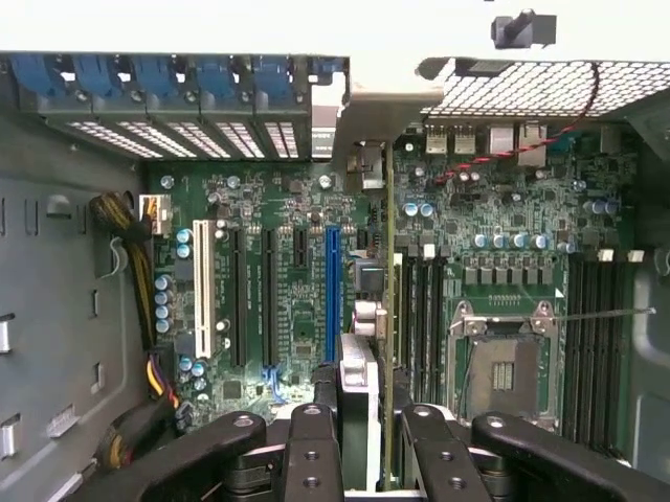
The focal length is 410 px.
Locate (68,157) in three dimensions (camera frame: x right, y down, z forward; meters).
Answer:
(-0.121, -0.045, 0.186)

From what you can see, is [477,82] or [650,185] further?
[650,185]

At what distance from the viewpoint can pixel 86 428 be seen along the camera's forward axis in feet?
0.658

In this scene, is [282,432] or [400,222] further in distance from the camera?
[400,222]

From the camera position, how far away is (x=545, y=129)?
0.794ft

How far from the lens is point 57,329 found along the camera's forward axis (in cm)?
17.9

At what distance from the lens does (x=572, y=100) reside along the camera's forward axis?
0.206 meters

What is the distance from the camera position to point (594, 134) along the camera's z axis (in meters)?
0.259

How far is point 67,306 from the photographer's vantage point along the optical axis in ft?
0.612

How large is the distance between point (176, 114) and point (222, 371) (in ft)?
0.569

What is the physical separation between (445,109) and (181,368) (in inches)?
8.79

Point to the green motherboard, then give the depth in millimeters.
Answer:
(294, 209), 268 millimeters

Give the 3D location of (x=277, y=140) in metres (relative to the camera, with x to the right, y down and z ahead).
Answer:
(-0.028, -0.058, 0.206)

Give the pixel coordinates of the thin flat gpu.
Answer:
[389, 263]

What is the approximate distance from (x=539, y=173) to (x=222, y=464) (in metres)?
0.253

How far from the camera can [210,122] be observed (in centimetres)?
17.1

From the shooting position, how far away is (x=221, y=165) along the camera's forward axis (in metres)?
0.265

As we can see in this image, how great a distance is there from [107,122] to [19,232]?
0.055m

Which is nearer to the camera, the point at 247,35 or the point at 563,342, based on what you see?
the point at 247,35
